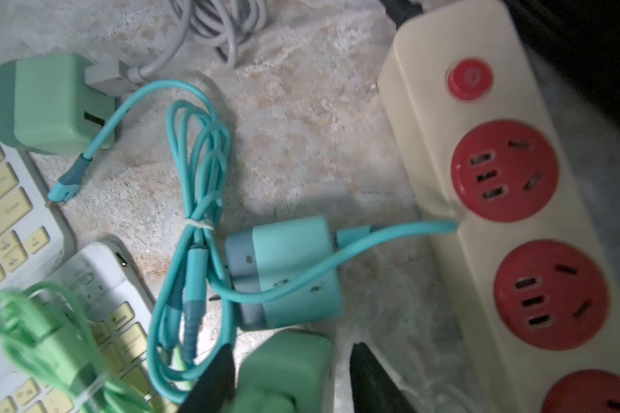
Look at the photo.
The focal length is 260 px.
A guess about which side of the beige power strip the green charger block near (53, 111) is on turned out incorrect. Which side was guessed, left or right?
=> right
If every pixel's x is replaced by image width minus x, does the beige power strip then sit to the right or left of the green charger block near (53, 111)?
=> left
